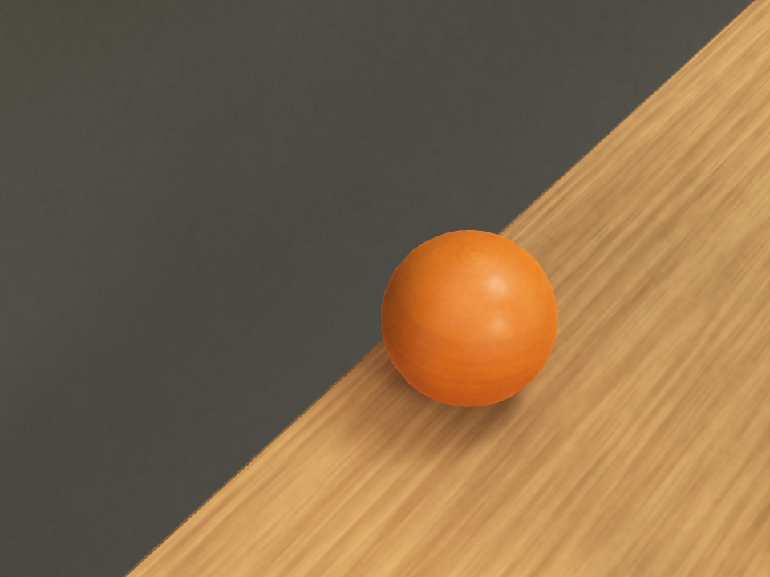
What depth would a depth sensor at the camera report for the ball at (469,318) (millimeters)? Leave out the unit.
403
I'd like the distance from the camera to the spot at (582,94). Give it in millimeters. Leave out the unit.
1034
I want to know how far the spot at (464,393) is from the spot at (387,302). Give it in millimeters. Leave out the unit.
44
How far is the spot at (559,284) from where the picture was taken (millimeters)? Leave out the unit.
498
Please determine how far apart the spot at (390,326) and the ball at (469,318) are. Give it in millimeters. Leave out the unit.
34
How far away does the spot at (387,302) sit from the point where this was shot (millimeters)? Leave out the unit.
425
